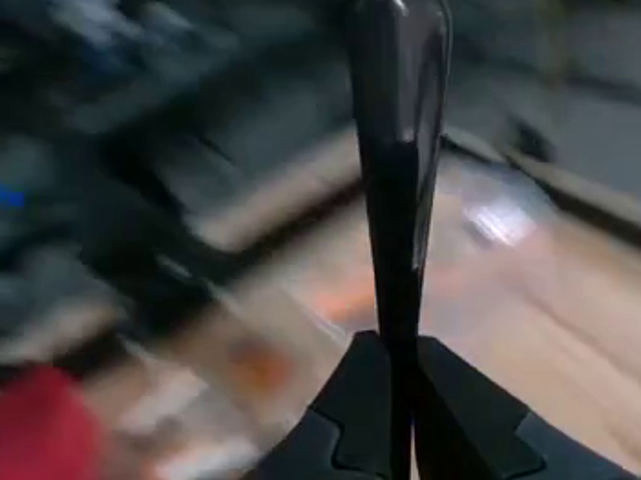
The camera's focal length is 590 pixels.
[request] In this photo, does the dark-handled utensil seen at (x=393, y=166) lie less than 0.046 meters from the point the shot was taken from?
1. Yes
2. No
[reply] 2
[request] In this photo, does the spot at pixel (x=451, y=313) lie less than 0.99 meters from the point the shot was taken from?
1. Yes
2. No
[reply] 1
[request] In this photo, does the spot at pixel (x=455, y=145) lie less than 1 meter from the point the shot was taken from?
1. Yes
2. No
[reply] 1
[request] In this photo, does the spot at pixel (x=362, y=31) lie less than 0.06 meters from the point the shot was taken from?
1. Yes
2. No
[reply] 2
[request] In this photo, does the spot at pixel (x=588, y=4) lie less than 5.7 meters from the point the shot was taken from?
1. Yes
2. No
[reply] 1
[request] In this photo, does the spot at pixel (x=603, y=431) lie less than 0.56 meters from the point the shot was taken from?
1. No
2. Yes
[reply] 2
